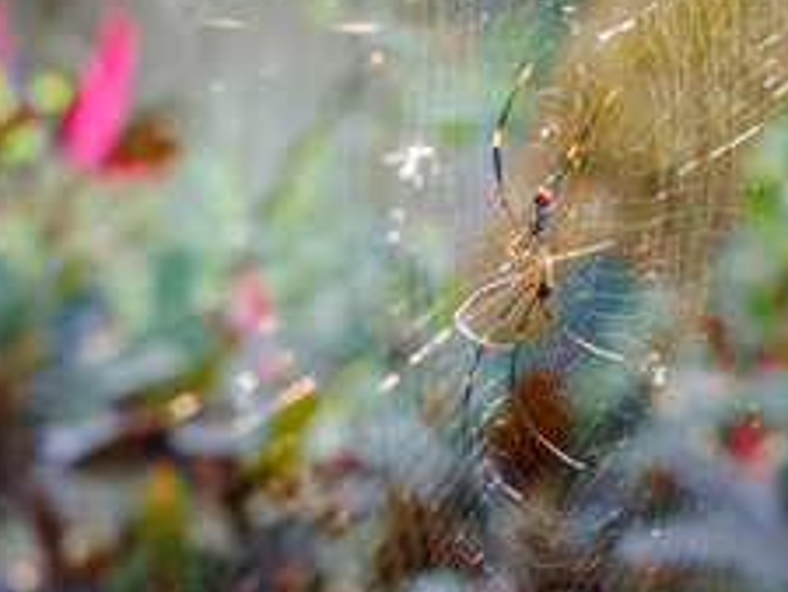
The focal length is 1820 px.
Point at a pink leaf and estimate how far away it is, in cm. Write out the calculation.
Location: (103, 96)
Edge pixels: (82, 169), (124, 15)
Size in pixels = sqrt((124 - 82)^2 + (169 - 15)^2) = 160 px
True size: about 10.3 cm
Depth = focal length * true size / size in pixels = 1820 * 10.3 / 160 = 117.2 cm
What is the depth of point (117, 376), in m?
1.156
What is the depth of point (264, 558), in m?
1.198
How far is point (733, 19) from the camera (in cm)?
105.3
